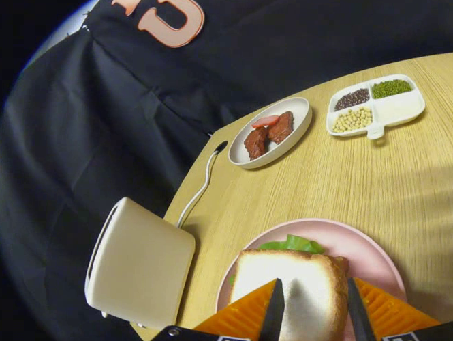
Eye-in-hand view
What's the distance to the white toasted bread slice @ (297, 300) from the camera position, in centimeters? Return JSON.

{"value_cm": 13.2}

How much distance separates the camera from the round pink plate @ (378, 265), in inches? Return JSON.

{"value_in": 5.3}

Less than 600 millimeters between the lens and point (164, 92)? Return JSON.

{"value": false}

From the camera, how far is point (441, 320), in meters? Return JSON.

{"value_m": 0.069}

